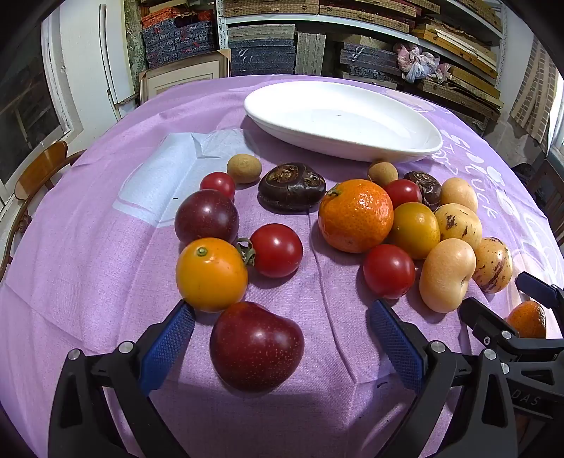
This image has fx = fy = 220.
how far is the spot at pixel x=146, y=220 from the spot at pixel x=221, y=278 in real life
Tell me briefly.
Approximately 10.2cm.
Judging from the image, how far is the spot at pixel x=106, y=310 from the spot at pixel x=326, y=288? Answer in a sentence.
I'd say 14.2cm.
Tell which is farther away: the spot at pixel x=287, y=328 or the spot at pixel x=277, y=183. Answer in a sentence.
The spot at pixel x=277, y=183 is the more distant one.
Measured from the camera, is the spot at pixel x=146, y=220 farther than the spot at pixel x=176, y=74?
no
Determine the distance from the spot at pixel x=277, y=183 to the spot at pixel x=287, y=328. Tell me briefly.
Close to 10.1cm.
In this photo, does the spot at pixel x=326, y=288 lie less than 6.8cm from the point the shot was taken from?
no
